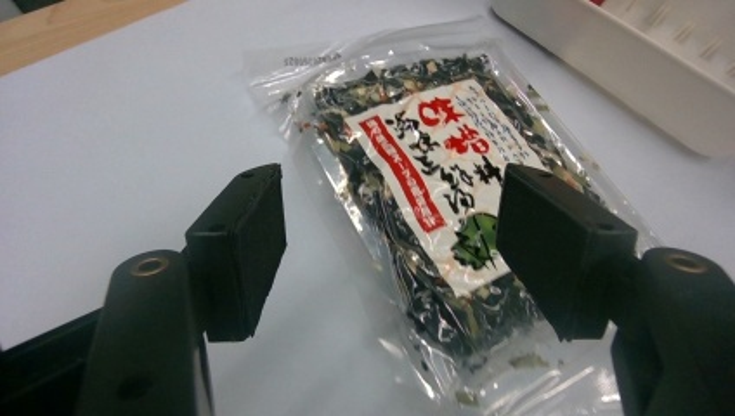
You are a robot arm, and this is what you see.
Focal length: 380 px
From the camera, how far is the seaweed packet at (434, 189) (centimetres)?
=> The seaweed packet at (434, 189) is at a depth of 20.2 cm.
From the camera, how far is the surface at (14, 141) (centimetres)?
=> The surface at (14, 141) is at a depth of 19.9 cm.
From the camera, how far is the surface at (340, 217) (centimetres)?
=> The surface at (340, 217) is at a depth of 19.6 cm.
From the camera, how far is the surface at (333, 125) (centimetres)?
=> The surface at (333, 125) is at a depth of 21.7 cm.
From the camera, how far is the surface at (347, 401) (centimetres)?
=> The surface at (347, 401) is at a depth of 16.4 cm.
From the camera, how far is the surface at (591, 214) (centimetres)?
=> The surface at (591, 214) is at a depth of 8.1 cm.
